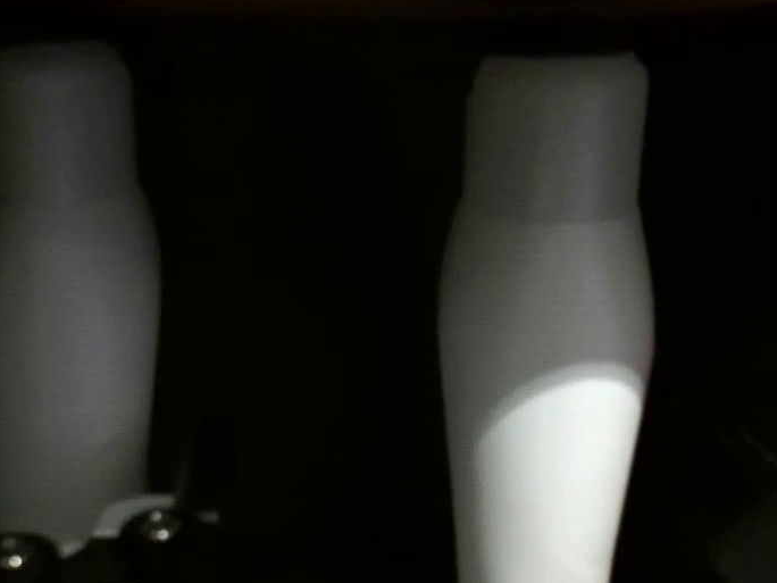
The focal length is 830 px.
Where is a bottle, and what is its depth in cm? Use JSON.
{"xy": [546, 319], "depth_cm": 13.8}
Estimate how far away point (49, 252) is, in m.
0.15
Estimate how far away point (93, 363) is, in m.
0.15
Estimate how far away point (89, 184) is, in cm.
15.2
